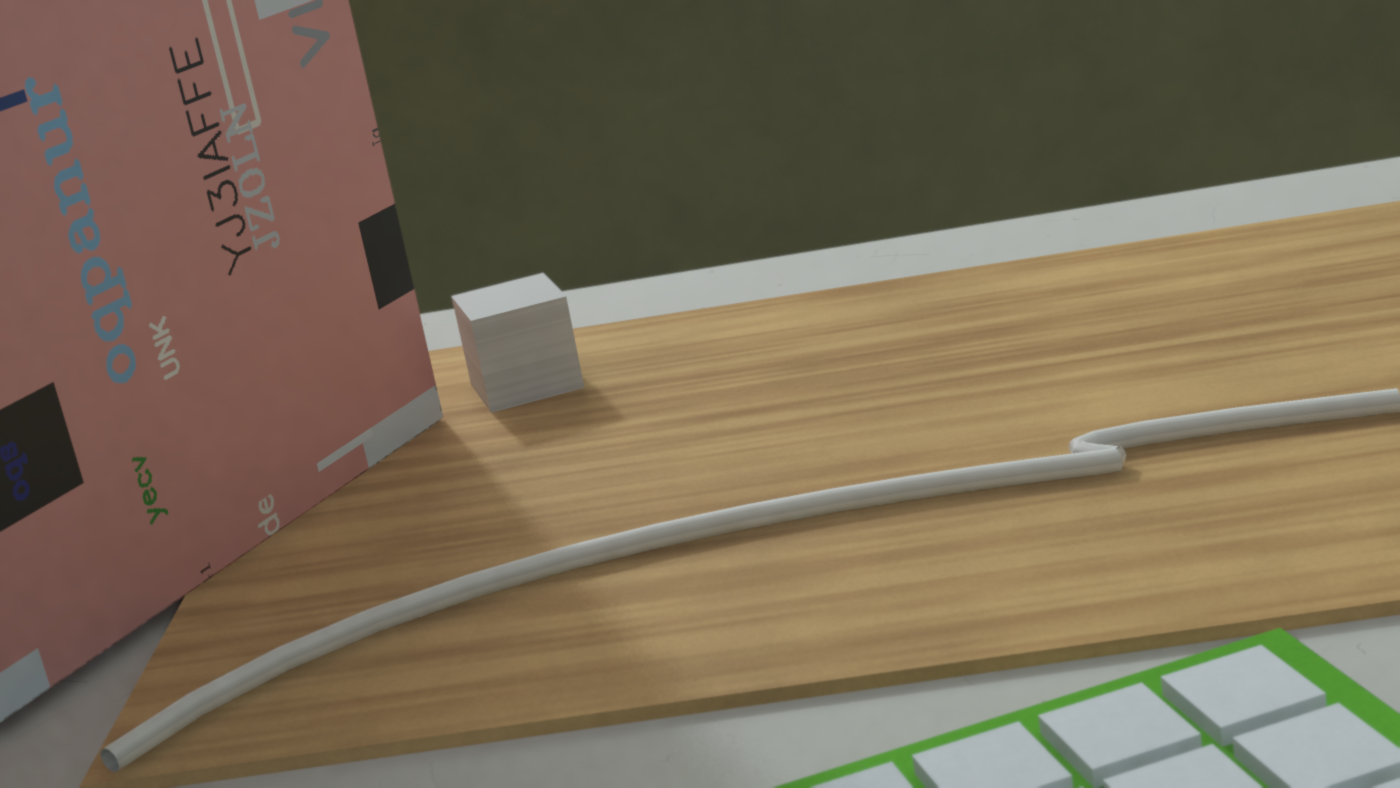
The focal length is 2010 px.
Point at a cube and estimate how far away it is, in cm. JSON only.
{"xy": [518, 342], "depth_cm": 46.6}
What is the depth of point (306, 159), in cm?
42.5
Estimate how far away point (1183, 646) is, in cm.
32.2
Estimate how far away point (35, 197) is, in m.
0.363
